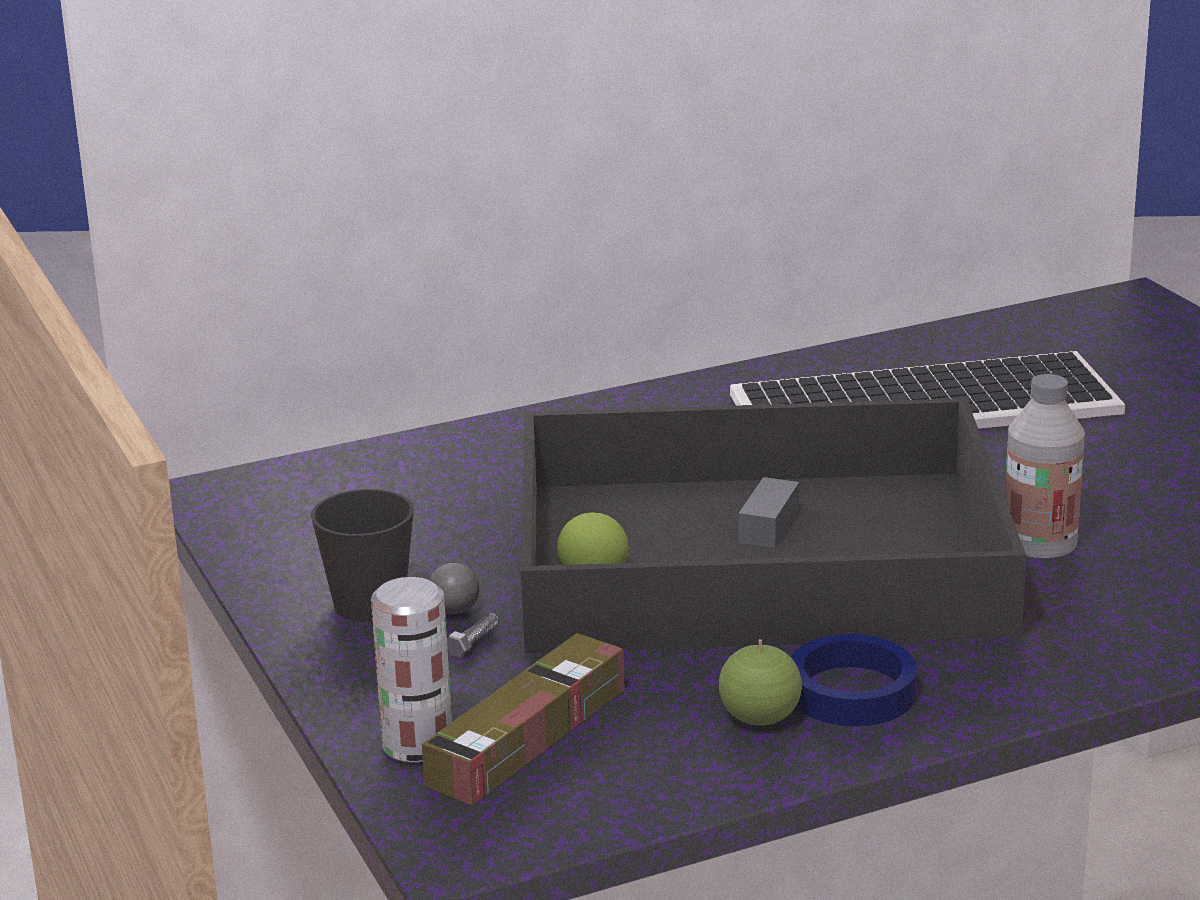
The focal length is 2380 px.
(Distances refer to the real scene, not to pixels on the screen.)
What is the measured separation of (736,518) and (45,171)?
357.1 cm

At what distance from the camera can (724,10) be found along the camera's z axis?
2318 mm

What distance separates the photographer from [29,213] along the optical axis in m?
5.386

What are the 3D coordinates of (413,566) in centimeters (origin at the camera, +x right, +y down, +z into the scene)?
(-16.1, 10.0, 205.3)

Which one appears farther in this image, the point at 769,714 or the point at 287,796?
the point at 287,796

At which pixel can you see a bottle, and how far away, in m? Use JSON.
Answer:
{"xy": [1045, 470], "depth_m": 2.002}

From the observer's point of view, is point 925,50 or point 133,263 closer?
point 133,263

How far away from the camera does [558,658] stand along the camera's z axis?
183.3cm

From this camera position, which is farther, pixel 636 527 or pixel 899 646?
pixel 636 527

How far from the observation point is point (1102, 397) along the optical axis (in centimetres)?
228.9

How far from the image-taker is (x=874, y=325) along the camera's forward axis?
8.333ft

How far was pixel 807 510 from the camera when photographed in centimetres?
212.2

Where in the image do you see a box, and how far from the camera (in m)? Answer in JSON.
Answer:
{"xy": [522, 718], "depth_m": 1.756}

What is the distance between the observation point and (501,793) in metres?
1.737

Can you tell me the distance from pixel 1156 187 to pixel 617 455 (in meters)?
3.390

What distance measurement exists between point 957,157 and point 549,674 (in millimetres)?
933

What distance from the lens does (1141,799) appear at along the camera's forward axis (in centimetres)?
326.3

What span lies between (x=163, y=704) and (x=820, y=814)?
0.519m

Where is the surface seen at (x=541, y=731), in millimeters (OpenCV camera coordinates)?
(-44, 210, 1775)
